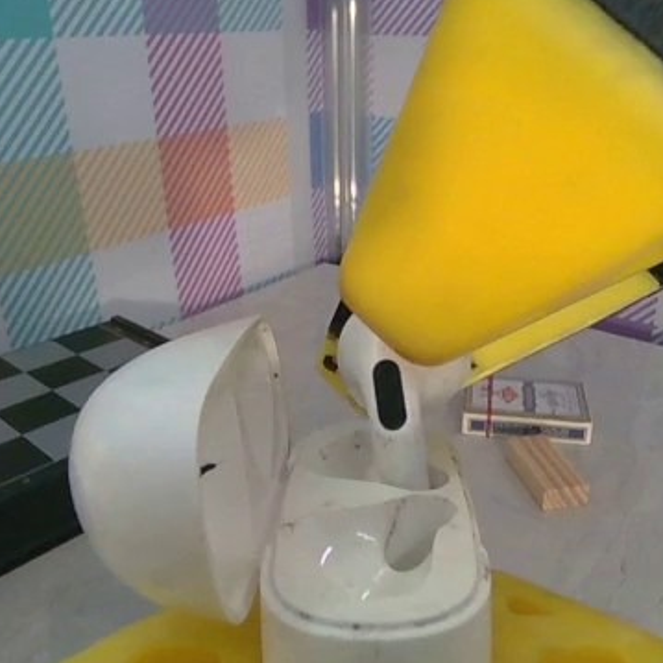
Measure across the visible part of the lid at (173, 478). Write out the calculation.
Physical span: about 2.7 cm
Endpoints: (145, 595), (210, 329)
Span in the image = sqrt((210 - 145)^2 + (595 - 329)^2) = 274 px
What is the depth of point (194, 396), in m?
0.06
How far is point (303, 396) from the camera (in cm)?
56.2
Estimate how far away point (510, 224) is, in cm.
6.6
